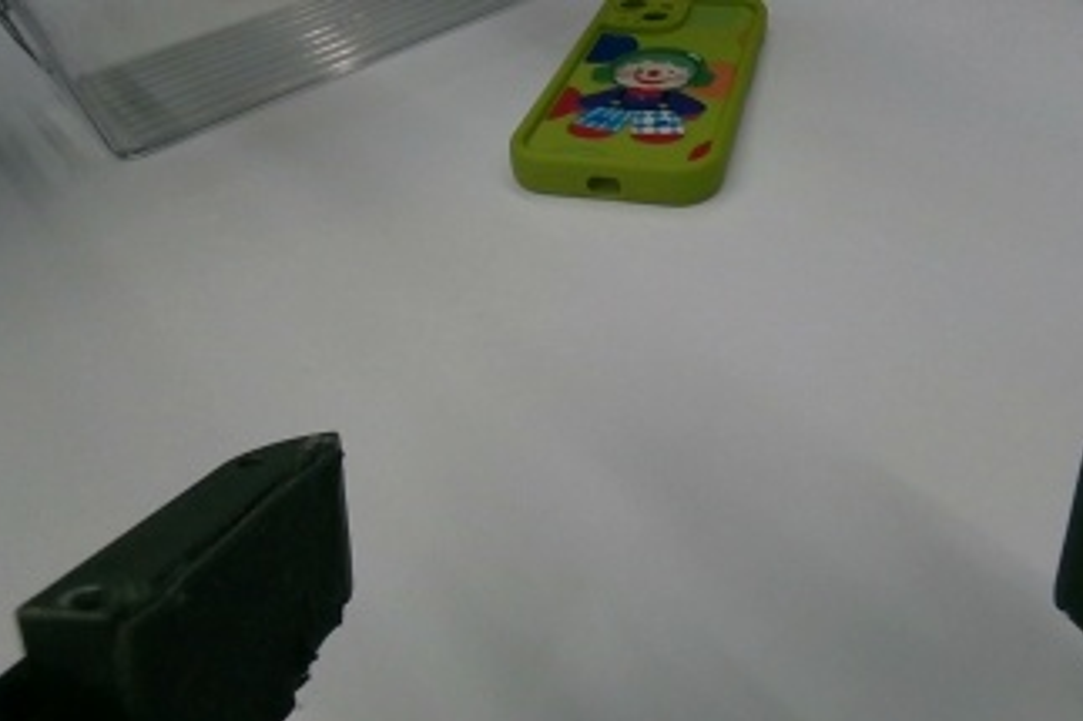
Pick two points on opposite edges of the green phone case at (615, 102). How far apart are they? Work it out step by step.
Physical span ≈ 7.6 cm
Edges: (538, 102), (742, 102)
Span in pixels = 742 − 538 = 204 px
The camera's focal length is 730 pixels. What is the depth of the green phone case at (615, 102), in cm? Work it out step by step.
Depth = focal length × physical span ÷ span in pixels = 730 × 7.6 ÷ 204 = 27.2 cm
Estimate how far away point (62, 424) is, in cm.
20.0
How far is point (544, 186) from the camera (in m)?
0.254
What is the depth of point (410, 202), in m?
0.260
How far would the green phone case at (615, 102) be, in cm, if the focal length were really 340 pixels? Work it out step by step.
Depth = focal length × physical span ÷ span in pixels = 340 × 7.6 ÷ 204 = 12.7 cm
